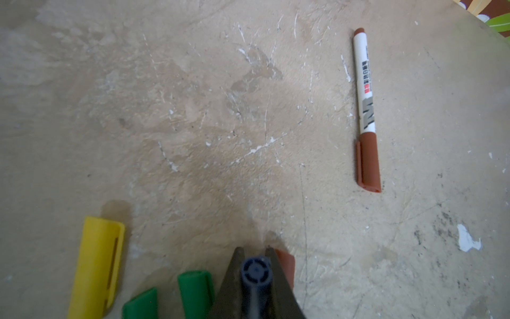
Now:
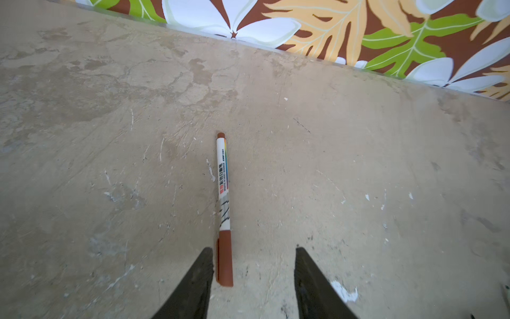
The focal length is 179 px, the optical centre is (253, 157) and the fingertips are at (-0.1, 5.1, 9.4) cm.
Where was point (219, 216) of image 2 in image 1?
[363, 118]
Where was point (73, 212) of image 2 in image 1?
[209, 57]
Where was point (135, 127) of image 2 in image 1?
out of view
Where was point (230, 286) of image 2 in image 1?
[376, 192]
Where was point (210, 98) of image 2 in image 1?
out of view
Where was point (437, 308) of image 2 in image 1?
out of view
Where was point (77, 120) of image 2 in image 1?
out of view
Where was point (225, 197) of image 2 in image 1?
[370, 98]
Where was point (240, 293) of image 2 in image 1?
[377, 204]
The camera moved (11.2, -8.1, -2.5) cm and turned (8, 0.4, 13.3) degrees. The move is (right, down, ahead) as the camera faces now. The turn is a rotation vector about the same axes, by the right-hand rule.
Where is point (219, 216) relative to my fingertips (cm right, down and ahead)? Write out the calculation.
In image 1: (363, 118)
Lens distortion: small
With the camera's turn undone = (363, 118) rotated by (-8, -0.4, -13.3) degrees = (349, 120)
Parallax in x = 349 - 219 = 130 px
Pixels from centre = 349 - 253 = 96 px
Depth = (focal length × move right - pixels from centre × move ahead) / parallax = (179 × 11.2 - 96 × (-2.5)) / 130 = (2004.8 - (-240)) / 130 = 2244.8 / 130 = 17.3 cm
Right of the camera ≈ -3.3 cm
Down from the camera ≈ 5.3 cm
Offset = (right, down, depth) - fingertips = (-3.3, 5.3, 17.3) - (-0.1, 5.1, 9.4) = (-3.2, 0.2, 7.9) cm
Is that point where the fingertips would close? no
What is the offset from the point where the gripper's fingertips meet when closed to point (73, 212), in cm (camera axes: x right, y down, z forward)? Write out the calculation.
In image 1: (209, 57)
Lens distortion: small
With the camera's turn undone = (209, 57) rotated by (-8, -0.4, -13.3) degrees = (193, 99)
Parallax in x = 193 - 73 = 120 px
Pixels from centre = 193 - 253 = -60 px
Depth = (focal length × move right - pixels from centre × move ahead) / parallax = (179 × 11.2 - (-60) × (-2.5)) / 120 = (2004.8 - 150) / 120 = 1854.8 / 120 = 15.5 cm
Right of the camera ≈ -15.6 cm
Down from the camera ≈ 4.4 cm
Offset = (right, down, depth) - fingertips = (-15.6, 4.4, 15.5) - (-0.1, 5.1, 9.4) = (-15.5, -0.7, 6.1) cm
Is that point where the fingertips would close? no
